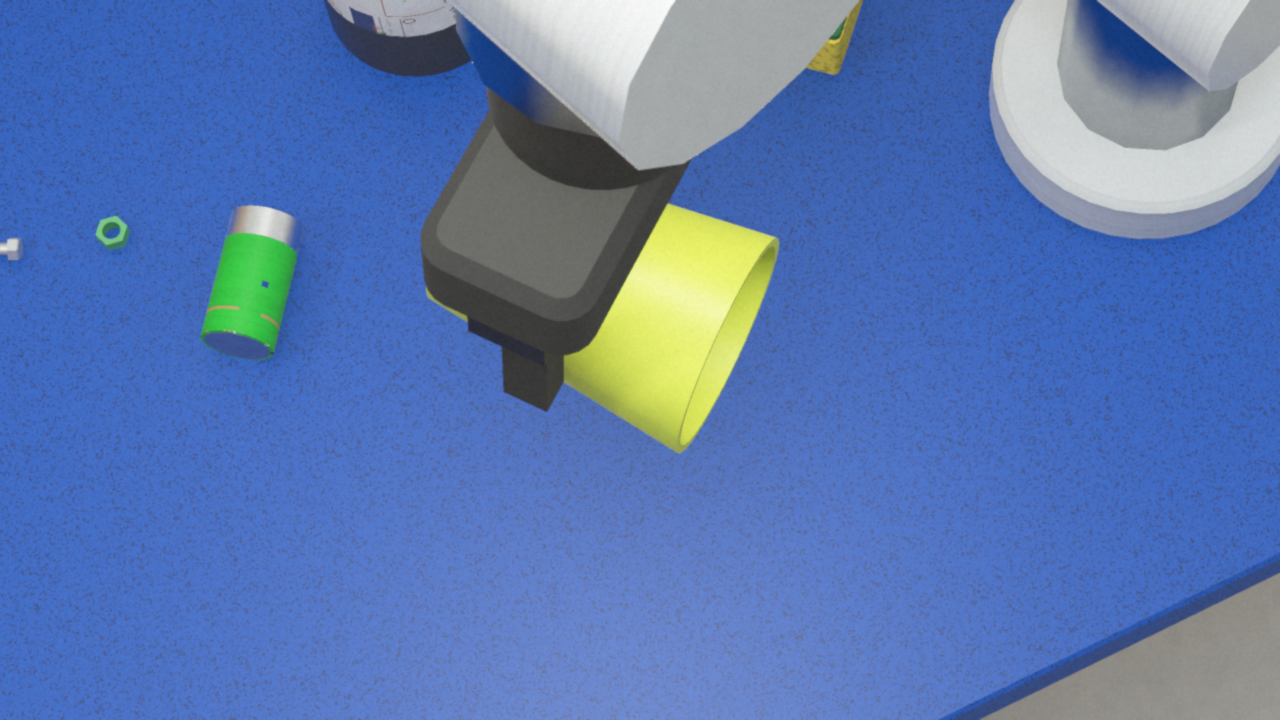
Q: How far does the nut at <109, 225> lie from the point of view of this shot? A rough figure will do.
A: About 1.3 meters.
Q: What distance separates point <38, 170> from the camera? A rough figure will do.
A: About 1.4 meters.
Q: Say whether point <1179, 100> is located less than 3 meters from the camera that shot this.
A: Yes.
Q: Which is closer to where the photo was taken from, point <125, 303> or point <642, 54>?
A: Point <642, 54>.
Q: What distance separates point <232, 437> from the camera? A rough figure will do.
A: About 1.3 meters.
